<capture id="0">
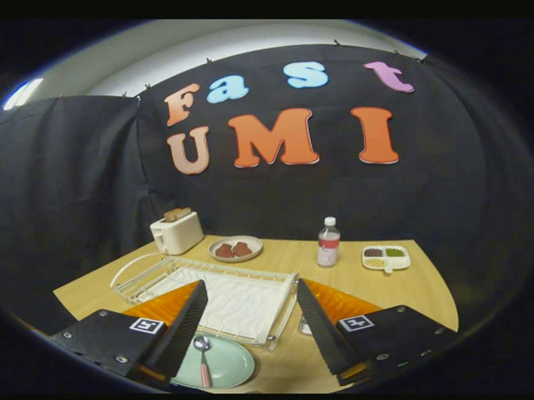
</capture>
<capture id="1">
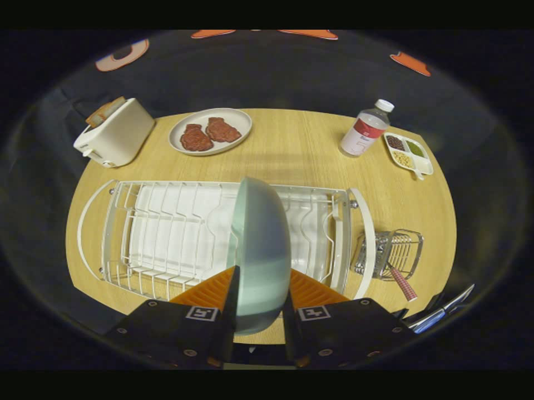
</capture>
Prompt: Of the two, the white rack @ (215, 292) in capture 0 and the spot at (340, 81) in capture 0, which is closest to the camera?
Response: The white rack @ (215, 292) in capture 0, I think.

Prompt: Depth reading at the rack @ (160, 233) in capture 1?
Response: I'd say 25.2 cm.

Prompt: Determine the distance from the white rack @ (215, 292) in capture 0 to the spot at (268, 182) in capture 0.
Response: roughly 49.5 cm

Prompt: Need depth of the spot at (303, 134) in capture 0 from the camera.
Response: The depth is 65.9 cm.

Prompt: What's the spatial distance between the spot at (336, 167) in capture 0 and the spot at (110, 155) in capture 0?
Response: Estimated: 121.5 cm.

